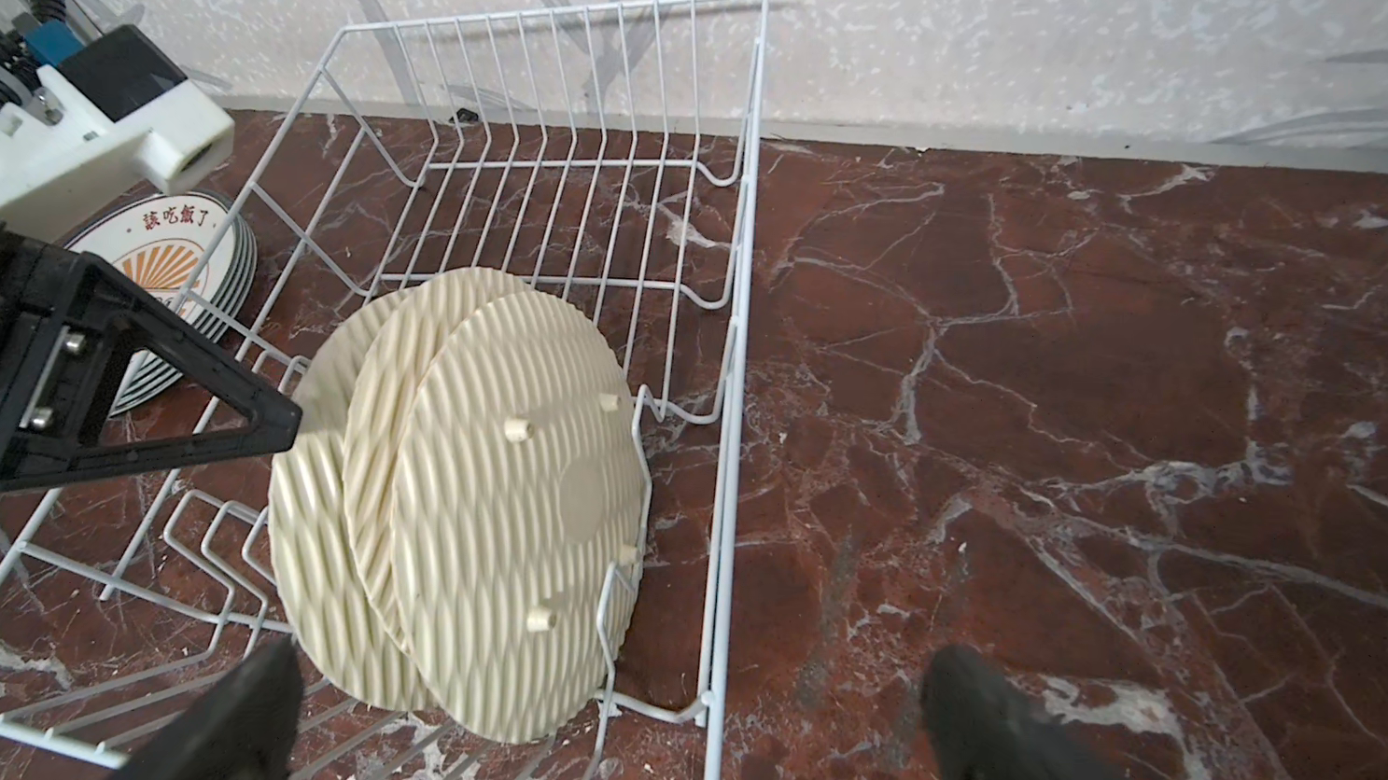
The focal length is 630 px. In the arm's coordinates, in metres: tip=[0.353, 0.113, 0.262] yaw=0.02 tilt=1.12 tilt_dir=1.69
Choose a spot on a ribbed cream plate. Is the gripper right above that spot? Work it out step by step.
Ribbed cream plate: at (516, 488)
Spot straight below the gripper: (715, 776)
Offset right in the picture: about -0.063 m
Offset up in the picture: about 0.082 m
Picture right, in the arm's axes = (cos(yaw), sin(yaw)) = (cos(0.02), sin(0.02)) = (1.000, 0.020)
Picture up, in the arm's axes = (-sin(yaw), cos(yaw)) = (-0.020, 1.000)
Move = offset right * picture right + offset up * picture up = -0.063 * (1.000, 0.020) + 0.082 * (-0.020, 1.000) = (-0.065, 0.081) m
Goal = tip + move = (0.353, 0.113) + (-0.065, 0.081) = (0.288, 0.194) m
Distance to move = sqrt((-0.065)^2 + 0.081^2) = 0.104 m
Lined up (within 0.02 m)? 0.104 >= 0.02, so no
